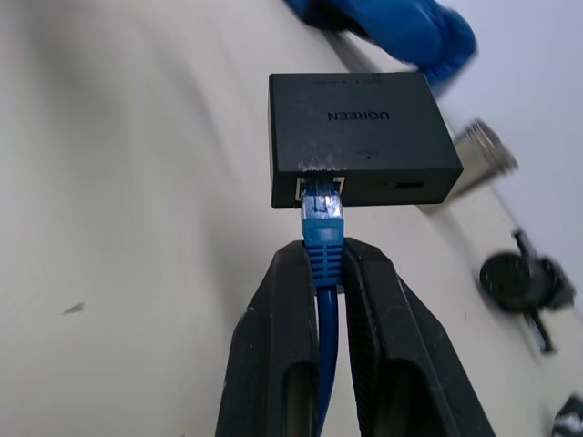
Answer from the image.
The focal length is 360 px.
What's the z-distance of the spot at [507, 269] from the camera? (Unit: millimeters) Digits only. 334
Along the camera's viewing axis, how much farther is the spot at [173, 165] than the spot at [459, 168]? (Unit: millimeters) Digits only. 92
Is it the case that the spot at [221, 255] is closer to the camera than the spot at [167, 73]? Yes.
The spot at [333, 330] and the spot at [427, 86]: which of them is farther from the lens? spot at [427, 86]
dist the spot at [507, 269] to the spot at [459, 168]? (Unit: millimeters) Digits only. 287
